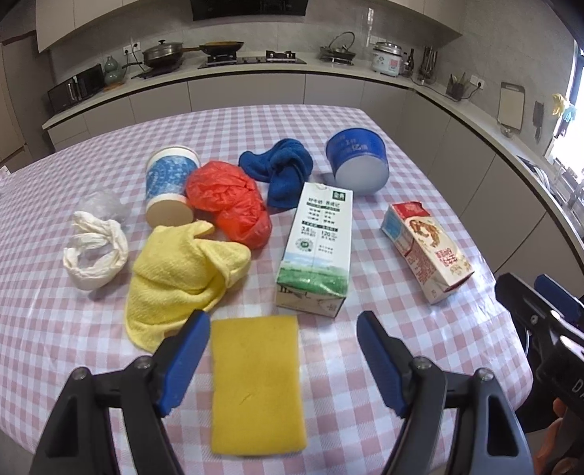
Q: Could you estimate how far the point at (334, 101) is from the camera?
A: 58.6 in
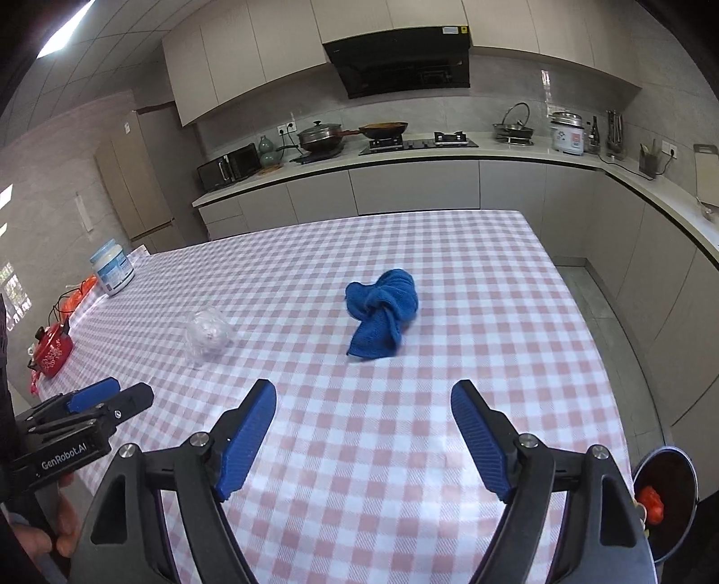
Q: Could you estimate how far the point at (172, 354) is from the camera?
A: 13.3 in
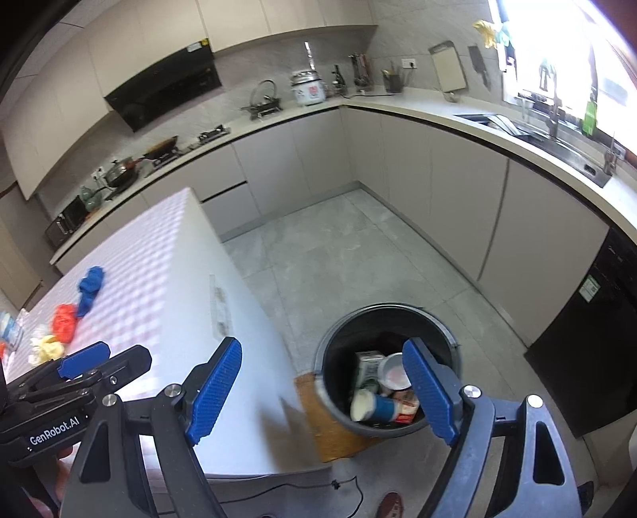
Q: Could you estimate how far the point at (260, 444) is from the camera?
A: 13.5 in
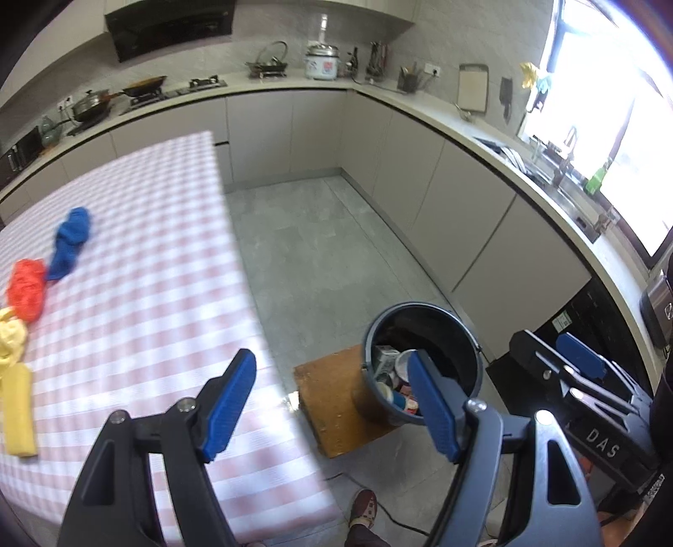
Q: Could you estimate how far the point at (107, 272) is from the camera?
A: 8.2 in
